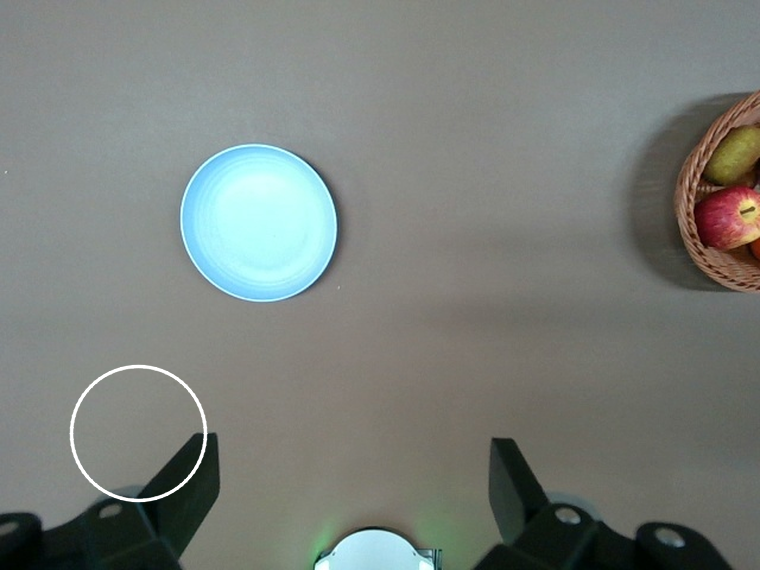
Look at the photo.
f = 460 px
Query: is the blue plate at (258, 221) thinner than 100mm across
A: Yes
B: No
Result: B
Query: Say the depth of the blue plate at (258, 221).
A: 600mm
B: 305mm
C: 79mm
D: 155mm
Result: A
